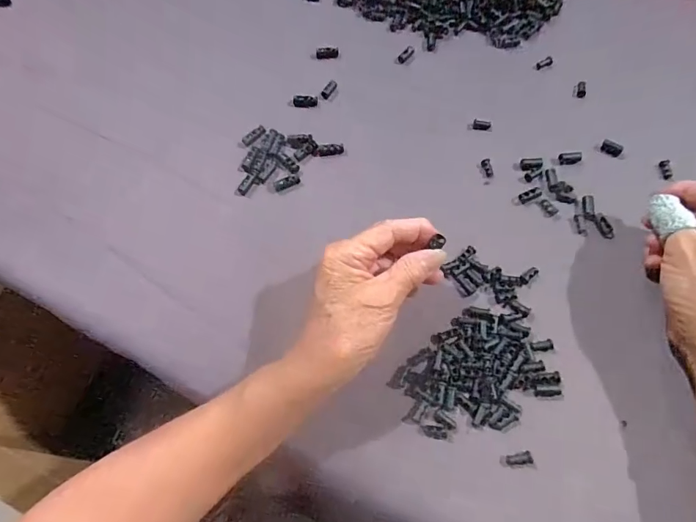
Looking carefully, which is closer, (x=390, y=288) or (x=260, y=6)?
(x=390, y=288)

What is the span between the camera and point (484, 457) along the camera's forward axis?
319mm

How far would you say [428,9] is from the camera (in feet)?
1.520

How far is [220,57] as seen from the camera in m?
0.560

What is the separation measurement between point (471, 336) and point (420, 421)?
0.075 metres

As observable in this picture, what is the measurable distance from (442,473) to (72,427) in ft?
2.400

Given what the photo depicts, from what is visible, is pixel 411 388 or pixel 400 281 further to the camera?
pixel 411 388

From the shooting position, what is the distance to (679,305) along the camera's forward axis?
27.8cm

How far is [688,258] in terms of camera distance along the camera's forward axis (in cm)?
27.6

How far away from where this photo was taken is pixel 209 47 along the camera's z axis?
0.556 meters

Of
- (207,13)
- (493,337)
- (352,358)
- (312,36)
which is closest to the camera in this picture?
(352,358)

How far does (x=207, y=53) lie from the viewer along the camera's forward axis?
0.553 metres

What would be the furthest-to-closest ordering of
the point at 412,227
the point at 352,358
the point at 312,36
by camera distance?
the point at 312,36
the point at 412,227
the point at 352,358

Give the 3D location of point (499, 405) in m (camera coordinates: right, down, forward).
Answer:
(0.108, 0.103, 0.298)

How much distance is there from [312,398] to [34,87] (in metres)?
0.450

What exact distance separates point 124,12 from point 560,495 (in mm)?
655

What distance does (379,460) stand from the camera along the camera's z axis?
33.3 centimetres

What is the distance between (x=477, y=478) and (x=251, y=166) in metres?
0.326

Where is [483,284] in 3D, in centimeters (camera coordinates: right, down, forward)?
(11.1, 1.9, 34.0)

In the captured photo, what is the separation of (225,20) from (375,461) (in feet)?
1.881

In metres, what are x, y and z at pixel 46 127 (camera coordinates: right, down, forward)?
(-0.334, -0.148, 0.462)

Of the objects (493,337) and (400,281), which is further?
(493,337)

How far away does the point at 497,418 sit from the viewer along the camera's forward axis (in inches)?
11.62
